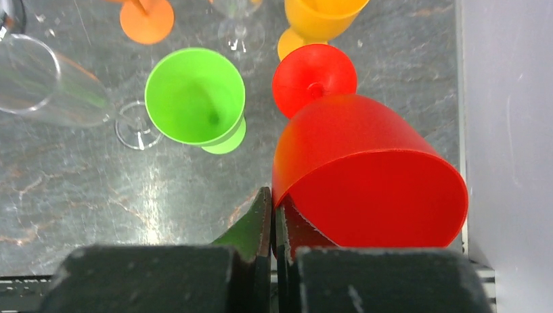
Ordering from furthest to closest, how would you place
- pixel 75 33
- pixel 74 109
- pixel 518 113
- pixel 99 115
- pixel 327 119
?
pixel 75 33
pixel 518 113
pixel 99 115
pixel 74 109
pixel 327 119

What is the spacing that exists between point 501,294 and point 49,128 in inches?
26.69

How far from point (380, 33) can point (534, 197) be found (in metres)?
0.30

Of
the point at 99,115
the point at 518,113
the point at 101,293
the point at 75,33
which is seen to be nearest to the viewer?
the point at 101,293

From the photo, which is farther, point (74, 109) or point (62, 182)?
point (62, 182)

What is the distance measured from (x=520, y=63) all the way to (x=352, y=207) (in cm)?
37.8

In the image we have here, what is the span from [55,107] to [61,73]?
25 millimetres

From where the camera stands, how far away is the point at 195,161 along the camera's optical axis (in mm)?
406

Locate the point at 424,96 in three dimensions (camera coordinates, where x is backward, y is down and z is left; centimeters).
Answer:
(-43.5, -9.0, -22.2)

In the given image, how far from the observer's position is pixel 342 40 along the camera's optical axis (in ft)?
1.42

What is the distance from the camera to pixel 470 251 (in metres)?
0.47

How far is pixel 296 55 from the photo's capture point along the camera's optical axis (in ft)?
0.81

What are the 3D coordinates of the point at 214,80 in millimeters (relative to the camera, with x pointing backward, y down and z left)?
(-301, -78, 64)

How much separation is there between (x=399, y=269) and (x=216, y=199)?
387 mm

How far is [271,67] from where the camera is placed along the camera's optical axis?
421mm

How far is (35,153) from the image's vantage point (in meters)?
0.39

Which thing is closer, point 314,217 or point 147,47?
point 314,217

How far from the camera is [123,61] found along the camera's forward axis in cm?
40.8

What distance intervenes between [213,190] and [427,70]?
1.188ft

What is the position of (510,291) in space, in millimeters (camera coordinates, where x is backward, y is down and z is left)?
(-398, 186, -324)

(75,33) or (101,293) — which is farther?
(75,33)

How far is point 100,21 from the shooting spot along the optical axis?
1.341ft

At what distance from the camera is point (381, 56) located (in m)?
0.43
